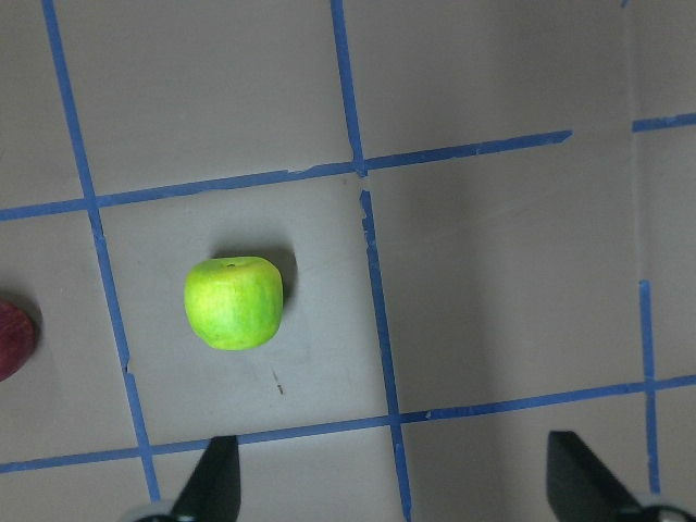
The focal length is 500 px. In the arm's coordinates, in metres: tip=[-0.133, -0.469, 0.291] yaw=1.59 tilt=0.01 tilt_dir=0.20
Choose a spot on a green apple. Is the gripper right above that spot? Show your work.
Green apple: pixel (233, 294)
Going straight down, the gripper lands at: (366, 285)
Error right in the picture ≈ -0.102 m
Error up in the picture ≈ 0.009 m
Picture right, in the arm's axes = (cos(yaw), sin(yaw)) = (cos(1.59), sin(1.59)) = (-0.019, 1.000)
Picture up, in the arm's axes = (-sin(yaw), cos(yaw)) = (-1.000, -0.019)
Move = error right × picture right + error up × picture up = -0.102 × (-0.019, 1.000) + 0.009 × (-1.000, -0.019) = (-0.007, -0.102) m
Target = tip + move = (-0.133, -0.469) + (-0.007, -0.102) = (-0.140, -0.571) m
Length of the move = √((-0.007)² + (-0.102)²) = 0.102 m
Lined up (within 0.02 m)? 0.102 ≥ 0.02, so no
